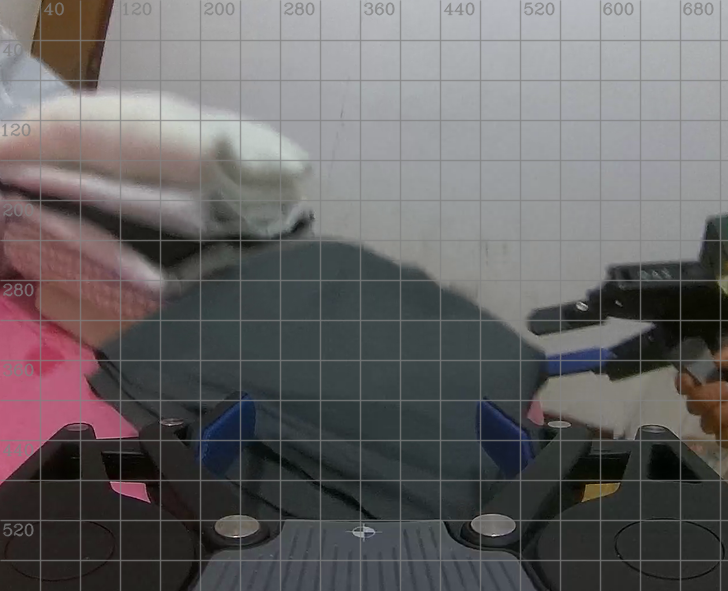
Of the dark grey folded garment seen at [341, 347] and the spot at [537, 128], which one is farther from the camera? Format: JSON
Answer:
{"value": "spot at [537, 128]"}
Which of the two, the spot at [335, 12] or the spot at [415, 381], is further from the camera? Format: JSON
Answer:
{"value": "spot at [335, 12]"}
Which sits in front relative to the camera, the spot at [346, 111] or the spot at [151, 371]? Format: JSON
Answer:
{"value": "spot at [151, 371]"}
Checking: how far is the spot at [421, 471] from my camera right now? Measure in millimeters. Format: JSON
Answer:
{"value_mm": 163}
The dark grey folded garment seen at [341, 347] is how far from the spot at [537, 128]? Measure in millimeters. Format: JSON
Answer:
{"value_mm": 957}
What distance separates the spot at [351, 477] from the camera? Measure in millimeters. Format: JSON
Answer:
{"value_mm": 160}
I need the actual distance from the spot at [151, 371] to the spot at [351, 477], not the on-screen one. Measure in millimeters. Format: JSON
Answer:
{"value_mm": 114}
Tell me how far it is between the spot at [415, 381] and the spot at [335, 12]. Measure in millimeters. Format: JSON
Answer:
{"value_mm": 1171}
